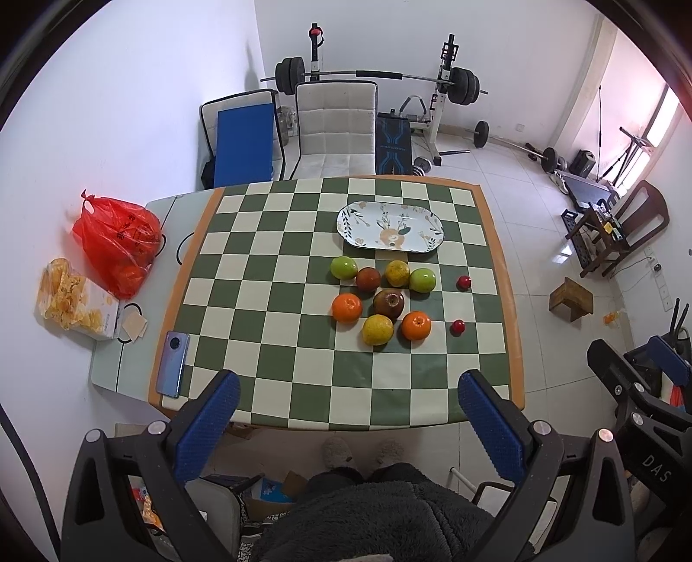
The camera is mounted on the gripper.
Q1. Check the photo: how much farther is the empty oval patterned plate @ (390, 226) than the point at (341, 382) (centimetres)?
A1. 16.1 centimetres.

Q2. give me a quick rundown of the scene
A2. A table with a green and white checkered top holds a group of round fruits and a decorated plate. Gym equipment and chairs stand behind it on a tiled floor. Black gripper arms with blue pads reach in from the bottom, and someone's legs and shoes show below the table.

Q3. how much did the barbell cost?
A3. I can't tell the barbell's price from a photo.

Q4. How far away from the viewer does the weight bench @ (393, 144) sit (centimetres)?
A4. 172.1 centimetres.

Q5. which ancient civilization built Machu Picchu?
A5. The Inca

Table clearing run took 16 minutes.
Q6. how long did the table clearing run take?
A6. It took 16 minutes.

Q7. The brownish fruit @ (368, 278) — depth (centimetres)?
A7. 55.3 centimetres.

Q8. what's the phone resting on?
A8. The table, at its left edge

